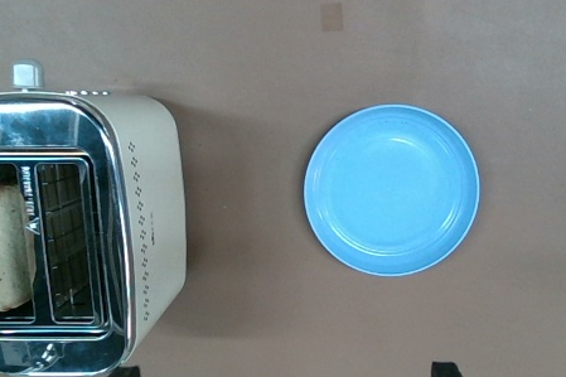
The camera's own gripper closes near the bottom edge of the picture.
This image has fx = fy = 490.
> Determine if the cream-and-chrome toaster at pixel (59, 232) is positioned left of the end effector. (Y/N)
Y
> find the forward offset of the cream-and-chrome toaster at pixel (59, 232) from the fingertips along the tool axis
Approx. 25.8 centimeters.
